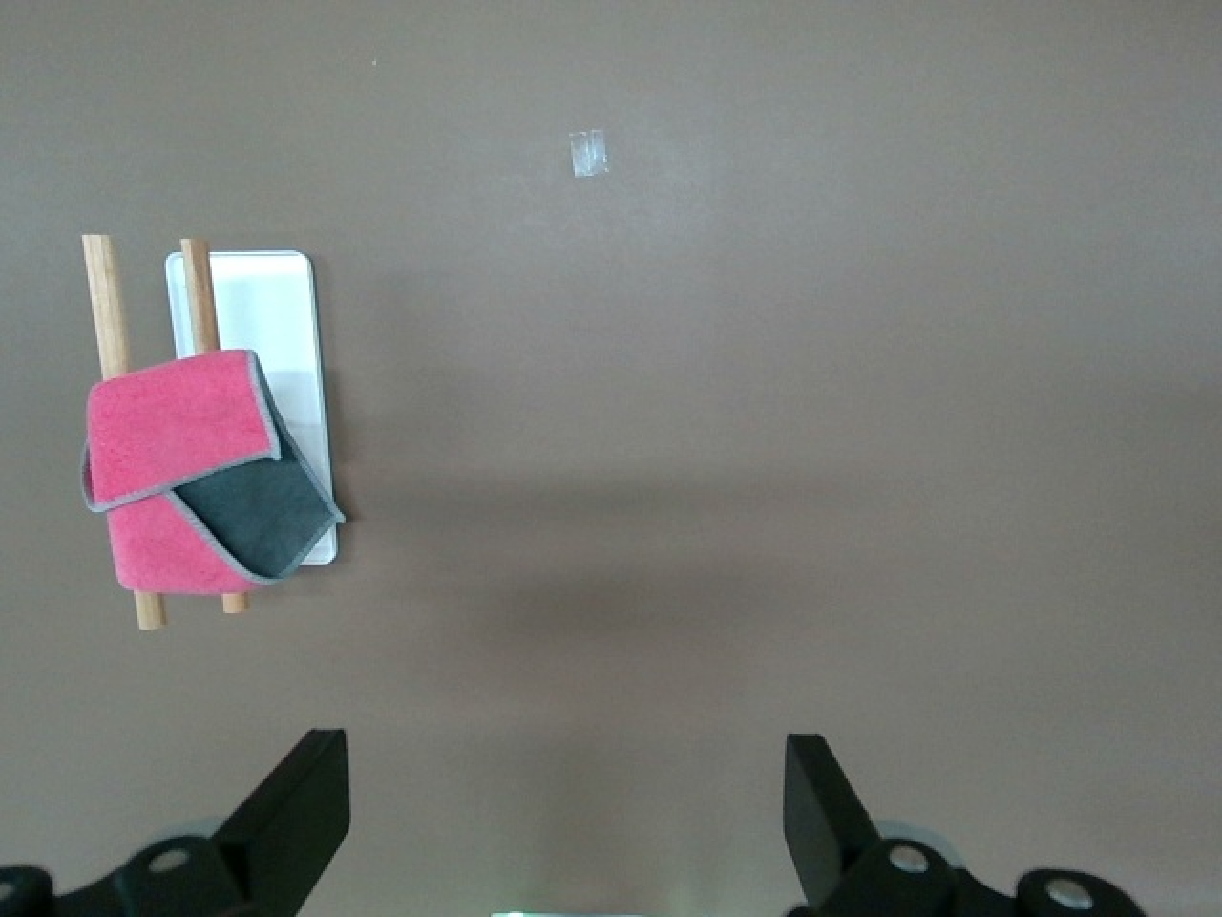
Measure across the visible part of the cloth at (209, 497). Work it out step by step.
True size ≈ 14.7 cm
Edge pixels: (155, 368), (248, 589)
Apparent size = √((248 - 155)² + (589 - 368)²) = 240 px
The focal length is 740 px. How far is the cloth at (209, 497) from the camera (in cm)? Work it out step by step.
Distance = focal length × true size / apparent size = 740 × 14.7 / 240 = 45.3 cm
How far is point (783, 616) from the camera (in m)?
0.593
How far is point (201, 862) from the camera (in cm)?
10.3
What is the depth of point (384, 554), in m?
0.588
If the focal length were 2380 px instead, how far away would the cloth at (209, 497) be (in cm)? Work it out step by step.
Distance = focal length × true size / apparent size = 2380 × 14.7 / 240 = 145.8 cm
